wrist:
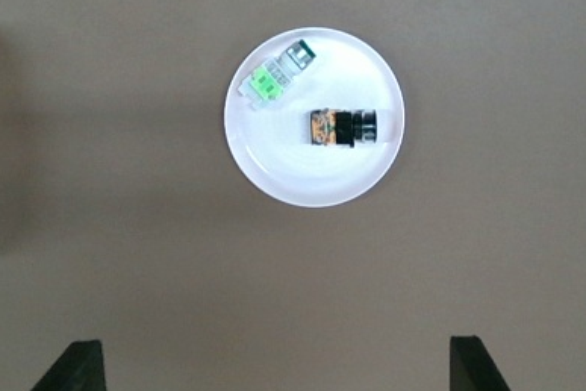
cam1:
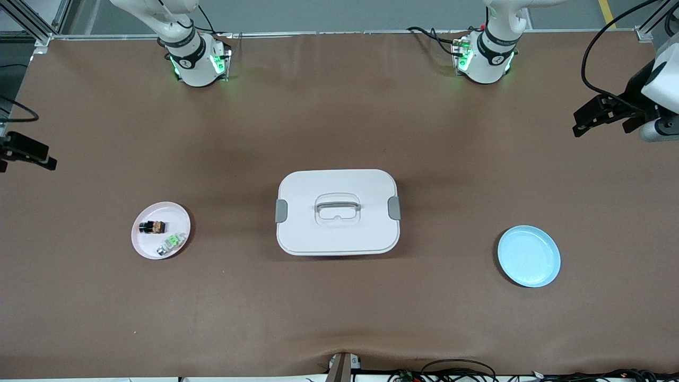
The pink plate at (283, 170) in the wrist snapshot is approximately 7.3 in in width.
